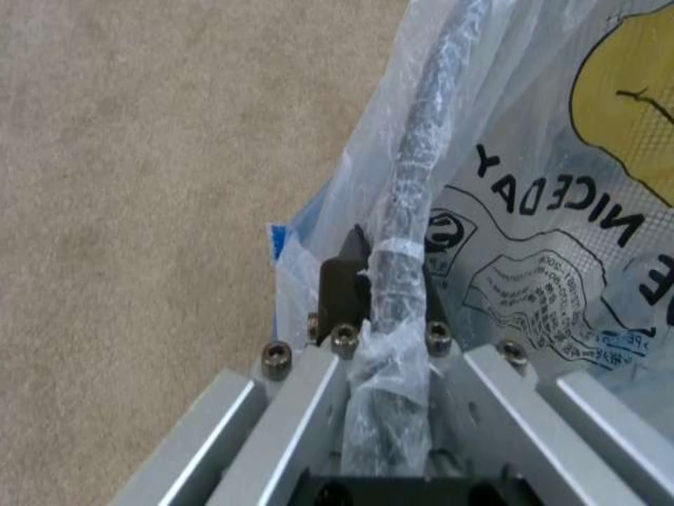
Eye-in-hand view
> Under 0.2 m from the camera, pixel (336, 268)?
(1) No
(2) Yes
2
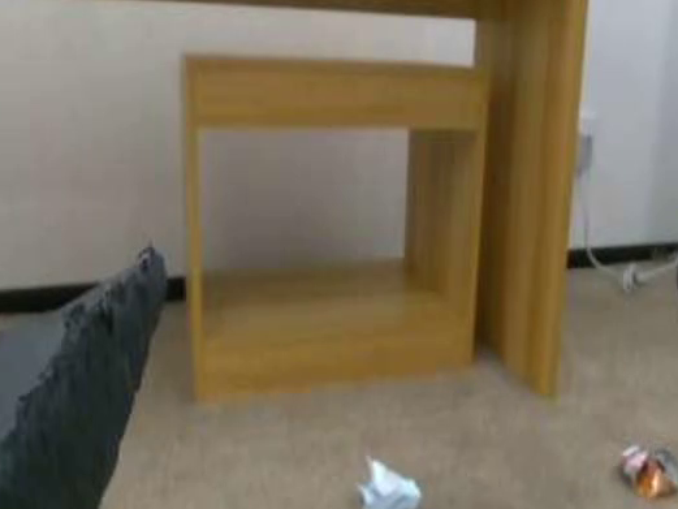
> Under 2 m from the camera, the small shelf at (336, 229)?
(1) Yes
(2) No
1
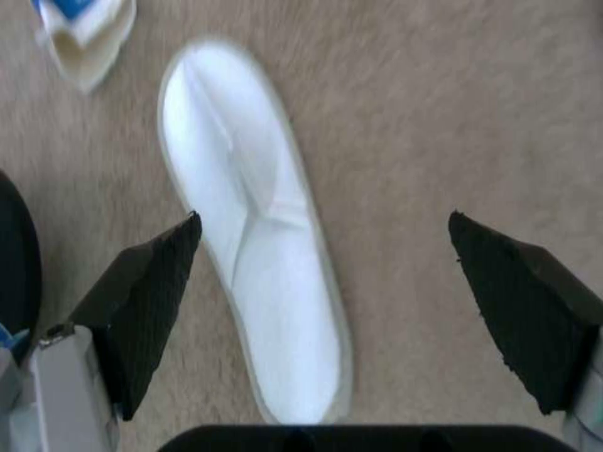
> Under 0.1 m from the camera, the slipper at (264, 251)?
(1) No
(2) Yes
1
